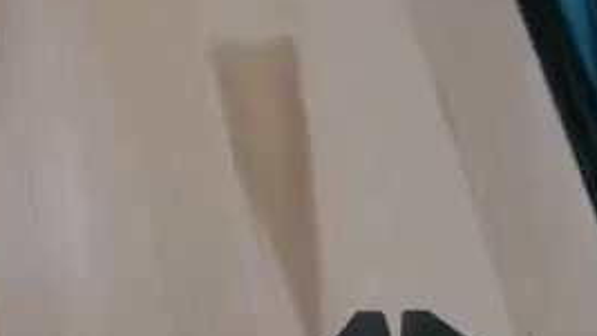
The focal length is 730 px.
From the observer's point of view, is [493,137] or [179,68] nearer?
[179,68]

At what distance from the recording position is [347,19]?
277 mm

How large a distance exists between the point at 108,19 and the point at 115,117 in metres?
0.037

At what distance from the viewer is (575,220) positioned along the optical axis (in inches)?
10.53

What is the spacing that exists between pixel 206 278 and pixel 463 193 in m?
0.098

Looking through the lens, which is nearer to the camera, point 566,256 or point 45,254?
point 45,254

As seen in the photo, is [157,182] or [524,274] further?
[524,274]

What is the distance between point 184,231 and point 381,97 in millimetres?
89

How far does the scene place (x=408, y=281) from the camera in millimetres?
239

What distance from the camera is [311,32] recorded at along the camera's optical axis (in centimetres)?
27.0

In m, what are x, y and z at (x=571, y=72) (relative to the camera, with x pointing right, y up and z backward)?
(0.111, 0.038, -0.292)

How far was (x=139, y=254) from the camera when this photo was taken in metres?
0.220

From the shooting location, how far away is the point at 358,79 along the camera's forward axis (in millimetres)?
267

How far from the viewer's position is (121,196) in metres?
0.226

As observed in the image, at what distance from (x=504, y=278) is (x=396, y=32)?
0.333 feet

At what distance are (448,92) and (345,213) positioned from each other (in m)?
0.068

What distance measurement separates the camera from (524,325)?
244mm

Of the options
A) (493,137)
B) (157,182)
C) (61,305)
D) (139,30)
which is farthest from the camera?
(493,137)

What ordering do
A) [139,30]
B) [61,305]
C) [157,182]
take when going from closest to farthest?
[61,305], [157,182], [139,30]

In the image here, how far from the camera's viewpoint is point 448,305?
9.43 inches

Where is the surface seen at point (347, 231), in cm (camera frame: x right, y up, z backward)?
(1.7, -2.1, -24.1)

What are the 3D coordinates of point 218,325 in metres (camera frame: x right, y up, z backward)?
(-0.024, -0.048, -0.217)

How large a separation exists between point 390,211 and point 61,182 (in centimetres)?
10.7
